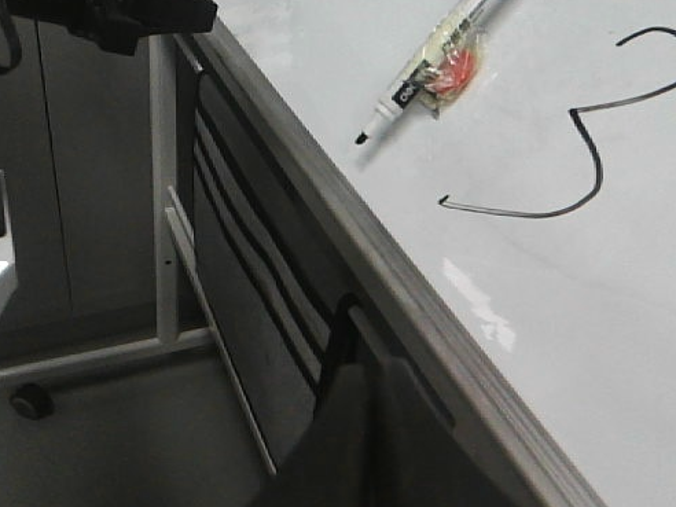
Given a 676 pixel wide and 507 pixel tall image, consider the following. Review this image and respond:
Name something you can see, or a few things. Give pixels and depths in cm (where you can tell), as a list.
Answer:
- grey floor (135, 452): 128.7 cm
- wheeled metal stand (165, 228)
- marker (441, 40): 35.7 cm

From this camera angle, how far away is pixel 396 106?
0.368 m

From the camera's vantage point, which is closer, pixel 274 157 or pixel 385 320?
pixel 385 320

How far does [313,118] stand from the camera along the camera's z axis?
0.438 metres

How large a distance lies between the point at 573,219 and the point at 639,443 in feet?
0.321

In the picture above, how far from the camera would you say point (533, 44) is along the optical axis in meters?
0.348

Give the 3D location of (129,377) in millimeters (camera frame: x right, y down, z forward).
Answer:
(-423, 251, 1416)

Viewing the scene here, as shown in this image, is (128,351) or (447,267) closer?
(447,267)

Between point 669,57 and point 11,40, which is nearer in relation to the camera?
point 669,57

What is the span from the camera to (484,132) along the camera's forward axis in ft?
1.131

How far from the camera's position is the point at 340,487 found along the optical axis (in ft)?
0.251

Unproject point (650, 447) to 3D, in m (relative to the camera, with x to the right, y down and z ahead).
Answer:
(0.113, 0.070, 0.242)

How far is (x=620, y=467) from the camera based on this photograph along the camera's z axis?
0.245 metres

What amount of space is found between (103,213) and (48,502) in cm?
50.0

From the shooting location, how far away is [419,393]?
100 mm

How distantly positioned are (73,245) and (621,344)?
3.705ft

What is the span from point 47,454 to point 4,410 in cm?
13.7

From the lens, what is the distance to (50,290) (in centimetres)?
128.4
